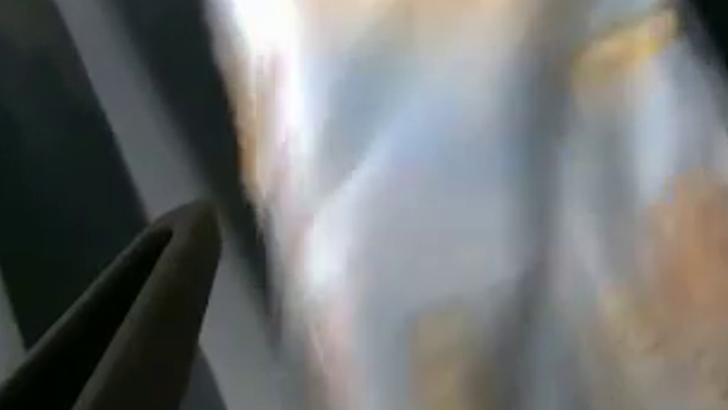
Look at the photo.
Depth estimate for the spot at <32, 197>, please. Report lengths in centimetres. 22.2 cm
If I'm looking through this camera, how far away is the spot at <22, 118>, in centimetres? 23.3 cm
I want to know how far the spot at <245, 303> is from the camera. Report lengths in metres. 0.204 m
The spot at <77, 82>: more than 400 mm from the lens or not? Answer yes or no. no
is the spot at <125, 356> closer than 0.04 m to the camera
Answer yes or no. no
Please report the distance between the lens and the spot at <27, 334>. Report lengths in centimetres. 20.3 cm
